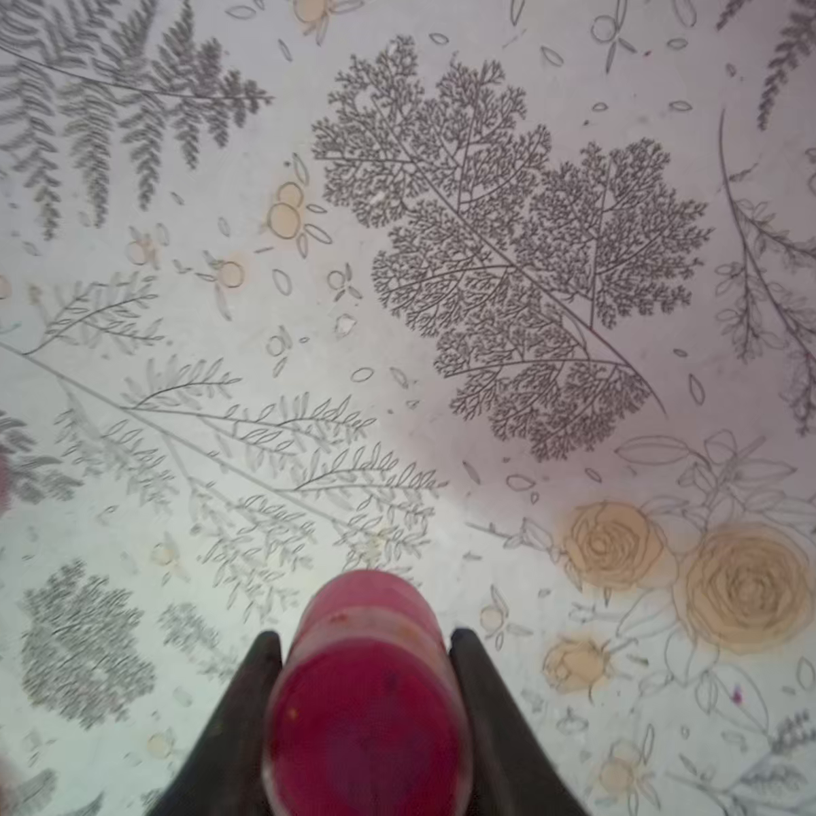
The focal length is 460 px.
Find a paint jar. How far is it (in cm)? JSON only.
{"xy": [367, 726], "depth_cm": 6.7}
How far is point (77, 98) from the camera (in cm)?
15.3
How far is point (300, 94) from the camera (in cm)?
14.3
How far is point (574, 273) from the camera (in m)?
0.137
